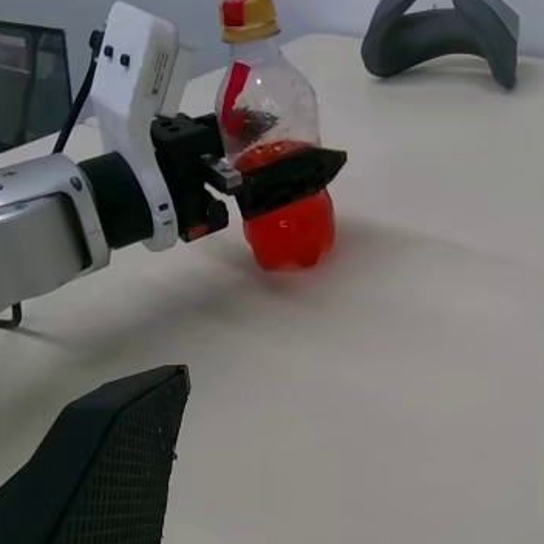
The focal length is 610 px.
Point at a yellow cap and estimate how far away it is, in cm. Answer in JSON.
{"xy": [249, 17], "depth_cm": 30.6}
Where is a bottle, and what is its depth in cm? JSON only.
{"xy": [266, 101], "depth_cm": 32.0}
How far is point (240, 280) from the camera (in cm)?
38.6
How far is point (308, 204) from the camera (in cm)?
35.8
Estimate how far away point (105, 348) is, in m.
0.347
